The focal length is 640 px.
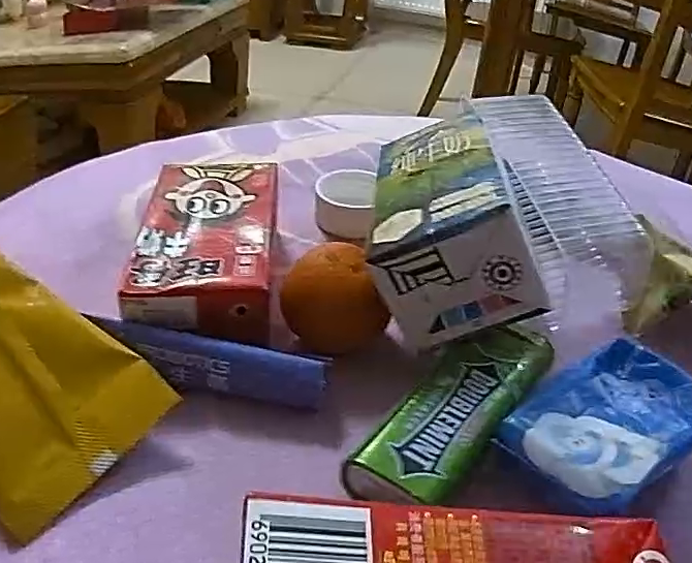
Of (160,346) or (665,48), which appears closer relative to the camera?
(160,346)

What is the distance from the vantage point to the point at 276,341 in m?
0.230

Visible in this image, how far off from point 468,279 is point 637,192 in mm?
201

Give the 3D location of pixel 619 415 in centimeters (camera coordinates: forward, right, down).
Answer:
(18.1, 8.4, 3.9)

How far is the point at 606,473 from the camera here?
16.4cm

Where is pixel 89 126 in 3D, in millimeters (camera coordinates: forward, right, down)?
(1759, -757, -486)

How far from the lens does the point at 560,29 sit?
2.430 metres

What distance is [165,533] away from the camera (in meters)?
0.167

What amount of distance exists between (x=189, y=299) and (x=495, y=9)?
1.861 meters

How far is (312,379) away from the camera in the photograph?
0.665 ft

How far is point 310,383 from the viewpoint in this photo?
203 millimetres

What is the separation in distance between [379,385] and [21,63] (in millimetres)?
1699

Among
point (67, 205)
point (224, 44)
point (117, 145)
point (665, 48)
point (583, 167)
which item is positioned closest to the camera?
point (583, 167)

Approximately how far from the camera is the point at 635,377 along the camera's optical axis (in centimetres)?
19.5

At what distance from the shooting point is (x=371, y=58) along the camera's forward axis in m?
2.992

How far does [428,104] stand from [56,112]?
1268 millimetres

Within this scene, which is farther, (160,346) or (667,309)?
(667,309)

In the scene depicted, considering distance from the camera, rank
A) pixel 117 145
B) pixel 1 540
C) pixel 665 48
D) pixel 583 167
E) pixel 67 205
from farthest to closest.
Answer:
pixel 117 145 > pixel 665 48 > pixel 67 205 > pixel 583 167 > pixel 1 540

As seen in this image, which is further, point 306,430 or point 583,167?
point 583,167

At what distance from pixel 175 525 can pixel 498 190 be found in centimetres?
14.1

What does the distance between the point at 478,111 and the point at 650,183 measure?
0.486 ft

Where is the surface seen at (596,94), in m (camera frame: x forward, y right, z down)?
(1.606, 0.657, -0.538)

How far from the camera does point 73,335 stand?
193 millimetres
